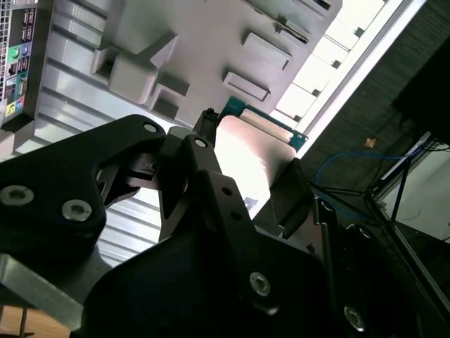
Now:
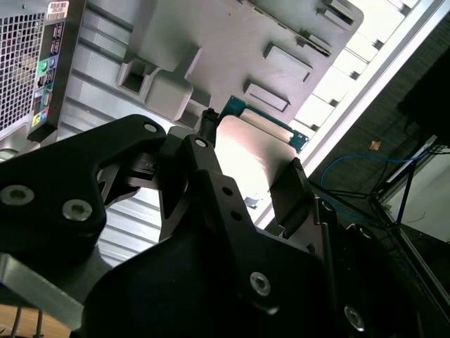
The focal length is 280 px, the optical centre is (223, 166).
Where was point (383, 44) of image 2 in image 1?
[364, 31]
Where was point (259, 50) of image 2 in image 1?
[236, 37]
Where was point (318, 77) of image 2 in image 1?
[298, 65]
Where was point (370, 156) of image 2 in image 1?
[365, 154]
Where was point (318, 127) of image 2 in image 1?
[301, 118]
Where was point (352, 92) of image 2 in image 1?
[334, 81]
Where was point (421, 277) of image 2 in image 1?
[415, 274]
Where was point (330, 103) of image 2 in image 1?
[312, 93]
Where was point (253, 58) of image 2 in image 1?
[231, 46]
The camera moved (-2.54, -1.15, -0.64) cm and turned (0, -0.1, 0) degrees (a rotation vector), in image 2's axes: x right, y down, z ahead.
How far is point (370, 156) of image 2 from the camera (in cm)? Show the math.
Same point in image 1: (365, 154)
Lens distortion: small
Corrected for the turn = (365, 154) rotated by (0, 0.1, 0) degrees = (366, 154)
Shift in x = 366 - 370 = -4 px, too small to triangulate
Depth by eye ≈ 133.0 cm
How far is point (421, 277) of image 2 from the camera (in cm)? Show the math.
Same point in image 1: (415, 274)
Lens distortion: small
Corrected for the turn = (415, 274) rotated by (0, 0.1, 0) degrees = (416, 274)
Shift in x = 416 - 421 = -5 px, too small to triangulate
Depth by eye ≈ 100.4 cm
